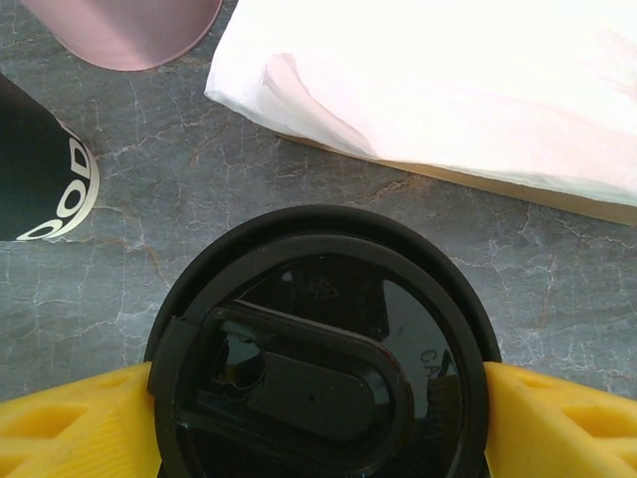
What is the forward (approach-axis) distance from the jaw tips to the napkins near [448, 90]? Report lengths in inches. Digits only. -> 4.1
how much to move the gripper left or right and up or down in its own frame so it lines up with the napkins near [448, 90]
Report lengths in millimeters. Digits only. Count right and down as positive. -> [+52, -56]
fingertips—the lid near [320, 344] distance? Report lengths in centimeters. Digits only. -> 1.5
